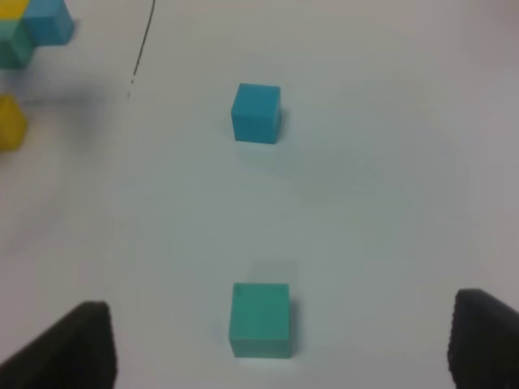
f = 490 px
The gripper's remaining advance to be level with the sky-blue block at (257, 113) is 0.32 m.
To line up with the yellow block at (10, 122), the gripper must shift left.
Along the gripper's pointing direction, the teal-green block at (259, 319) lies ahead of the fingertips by 0.16 m.
